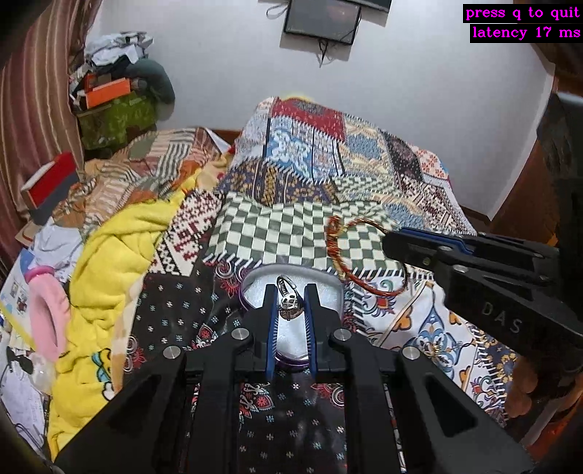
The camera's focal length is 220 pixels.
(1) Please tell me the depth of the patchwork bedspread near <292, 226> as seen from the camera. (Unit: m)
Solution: 0.279 metres
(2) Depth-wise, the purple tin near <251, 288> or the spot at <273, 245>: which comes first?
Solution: the purple tin near <251, 288>
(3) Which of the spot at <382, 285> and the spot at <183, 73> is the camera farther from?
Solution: the spot at <183, 73>
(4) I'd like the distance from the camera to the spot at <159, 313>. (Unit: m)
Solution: 0.191 metres
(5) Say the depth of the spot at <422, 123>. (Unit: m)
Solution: 1.234 metres
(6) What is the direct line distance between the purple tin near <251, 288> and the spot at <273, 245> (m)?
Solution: 0.076 metres
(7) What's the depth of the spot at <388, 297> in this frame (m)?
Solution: 0.233 metres
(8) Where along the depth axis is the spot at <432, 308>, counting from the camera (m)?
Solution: 0.225 metres
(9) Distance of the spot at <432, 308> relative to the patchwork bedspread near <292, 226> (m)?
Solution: 0.207 metres
